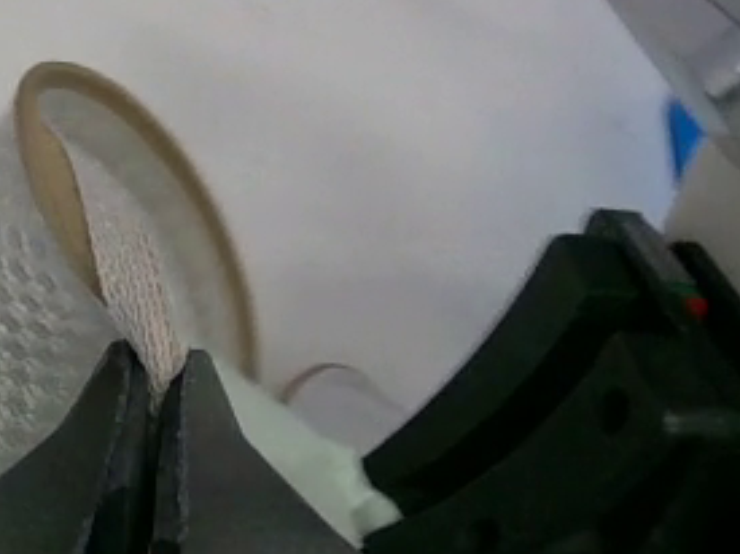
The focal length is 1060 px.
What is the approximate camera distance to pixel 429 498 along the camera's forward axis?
8.06 inches

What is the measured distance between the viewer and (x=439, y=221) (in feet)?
1.539

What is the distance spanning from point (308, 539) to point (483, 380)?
0.124 m

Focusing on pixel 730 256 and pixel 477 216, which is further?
pixel 477 216

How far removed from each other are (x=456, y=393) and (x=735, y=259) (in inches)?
2.16

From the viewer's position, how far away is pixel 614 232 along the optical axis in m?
0.203

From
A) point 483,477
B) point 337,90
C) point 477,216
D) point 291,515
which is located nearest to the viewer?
point 291,515

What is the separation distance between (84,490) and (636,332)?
12.5 centimetres

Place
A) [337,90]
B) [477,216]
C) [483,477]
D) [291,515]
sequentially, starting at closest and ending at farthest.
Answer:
1. [291,515]
2. [483,477]
3. [337,90]
4. [477,216]

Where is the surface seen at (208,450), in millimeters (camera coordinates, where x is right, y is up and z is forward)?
(-16, -17, 101)

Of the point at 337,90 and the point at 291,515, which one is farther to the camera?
the point at 337,90

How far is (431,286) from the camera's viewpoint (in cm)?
45.5

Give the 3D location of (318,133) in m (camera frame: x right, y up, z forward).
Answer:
(-0.021, 0.058, 0.423)

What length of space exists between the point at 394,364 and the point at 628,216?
0.228 metres

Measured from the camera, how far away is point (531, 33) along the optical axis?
55.4 cm

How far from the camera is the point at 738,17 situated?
0.501 ft

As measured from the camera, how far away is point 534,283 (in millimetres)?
200

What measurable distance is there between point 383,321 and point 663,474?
0.263m

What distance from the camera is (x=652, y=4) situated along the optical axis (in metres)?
0.168

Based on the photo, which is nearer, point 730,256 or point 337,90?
point 730,256

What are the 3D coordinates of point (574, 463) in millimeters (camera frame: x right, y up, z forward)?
(32, -30, 177)

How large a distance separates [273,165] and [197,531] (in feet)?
1.069

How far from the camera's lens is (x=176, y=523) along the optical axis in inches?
3.28
